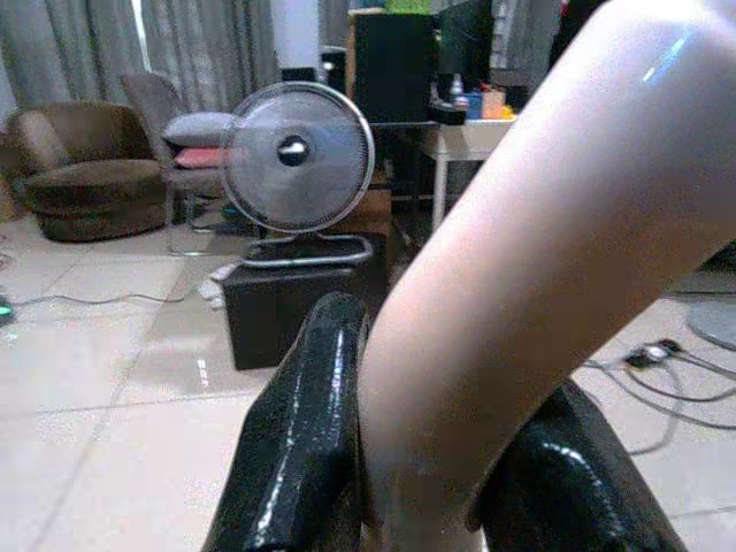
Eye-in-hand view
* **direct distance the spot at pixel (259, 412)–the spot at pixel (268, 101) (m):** 1.282
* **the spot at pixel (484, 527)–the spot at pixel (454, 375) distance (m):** 0.027
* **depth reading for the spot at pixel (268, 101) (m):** 1.229
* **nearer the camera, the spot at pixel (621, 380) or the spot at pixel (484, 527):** spot at pixel (484, 527)
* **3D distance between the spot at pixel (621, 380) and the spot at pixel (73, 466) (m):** 1.316
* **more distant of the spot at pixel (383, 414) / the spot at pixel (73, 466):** spot at pixel (73, 466)
